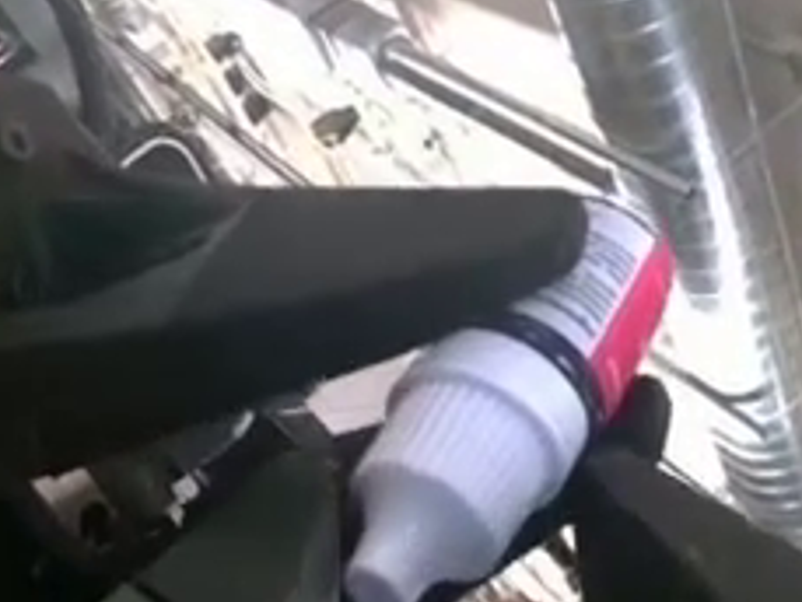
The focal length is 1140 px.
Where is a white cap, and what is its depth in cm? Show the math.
Pixel: (467, 463)
Edges: (377, 445), (525, 518)
Apparent size = √((525 − 377)² + (518 − 445)²) = 165 px
Actual size ≈ 1.5 cm
Depth = focal length × actual size / apparent size = 1140 × 1.5 / 165 = 10.4 cm
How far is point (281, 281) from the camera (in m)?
0.121
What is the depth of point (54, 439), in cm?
12.9
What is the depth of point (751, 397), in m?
3.456
